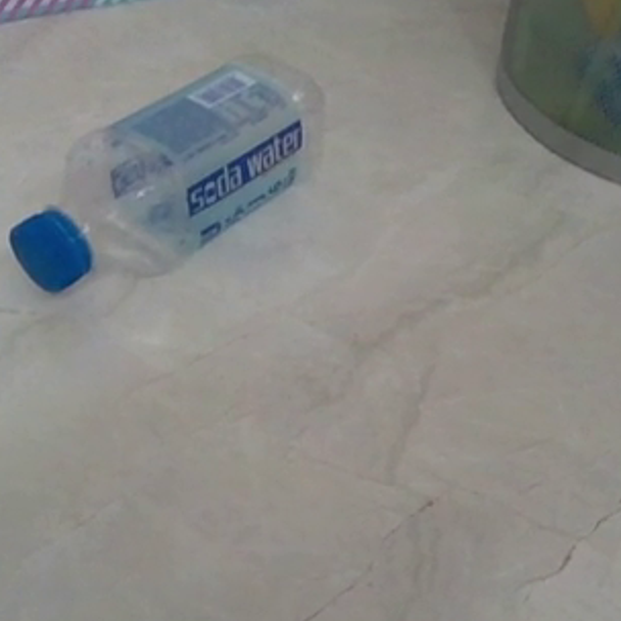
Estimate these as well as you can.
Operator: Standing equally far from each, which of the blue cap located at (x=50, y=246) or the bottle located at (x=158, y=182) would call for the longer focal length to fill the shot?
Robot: The blue cap.
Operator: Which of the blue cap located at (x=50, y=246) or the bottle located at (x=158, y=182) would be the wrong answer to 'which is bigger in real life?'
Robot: The blue cap.
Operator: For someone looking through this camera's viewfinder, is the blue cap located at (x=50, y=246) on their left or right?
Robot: Left.
